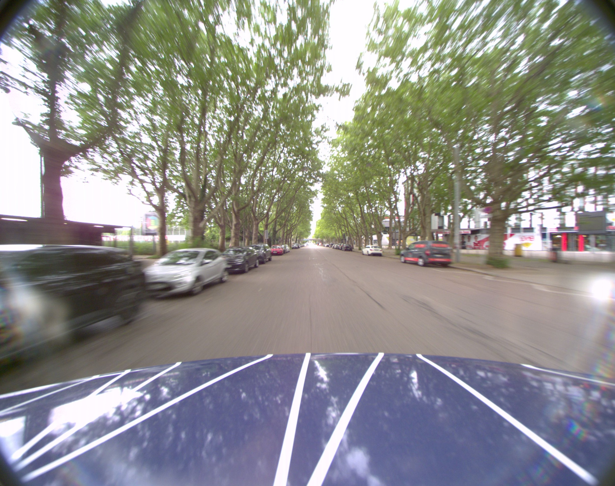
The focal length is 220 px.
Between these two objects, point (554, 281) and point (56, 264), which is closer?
point (56, 264)

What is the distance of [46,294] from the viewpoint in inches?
119

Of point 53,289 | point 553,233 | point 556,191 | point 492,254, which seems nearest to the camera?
point 53,289

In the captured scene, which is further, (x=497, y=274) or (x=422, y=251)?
(x=422, y=251)

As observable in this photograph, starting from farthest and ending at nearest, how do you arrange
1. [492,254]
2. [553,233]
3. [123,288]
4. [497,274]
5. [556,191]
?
[553,233]
[556,191]
[492,254]
[497,274]
[123,288]

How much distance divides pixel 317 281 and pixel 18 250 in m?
23.7

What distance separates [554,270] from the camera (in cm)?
1210

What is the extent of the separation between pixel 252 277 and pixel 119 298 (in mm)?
7112

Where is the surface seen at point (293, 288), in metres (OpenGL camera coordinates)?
(-0.58, -1.63, -8.13)

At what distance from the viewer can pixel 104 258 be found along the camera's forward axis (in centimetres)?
425

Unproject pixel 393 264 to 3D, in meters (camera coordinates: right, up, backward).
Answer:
(6.39, -1.47, -16.22)

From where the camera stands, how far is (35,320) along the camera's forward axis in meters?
2.90

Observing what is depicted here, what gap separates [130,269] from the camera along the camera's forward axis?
4767mm

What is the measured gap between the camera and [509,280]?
32.9 ft

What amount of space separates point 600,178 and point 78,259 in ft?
96.0

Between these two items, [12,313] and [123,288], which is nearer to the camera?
[12,313]

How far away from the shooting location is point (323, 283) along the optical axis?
29.1ft

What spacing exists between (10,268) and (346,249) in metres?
44.0

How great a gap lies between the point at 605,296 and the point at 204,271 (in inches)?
528

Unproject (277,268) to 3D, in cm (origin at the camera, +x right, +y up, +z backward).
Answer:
(-214, -158, -1495)

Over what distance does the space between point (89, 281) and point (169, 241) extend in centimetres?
2384

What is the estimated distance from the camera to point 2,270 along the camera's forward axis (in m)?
2.79

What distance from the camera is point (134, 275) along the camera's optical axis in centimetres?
471
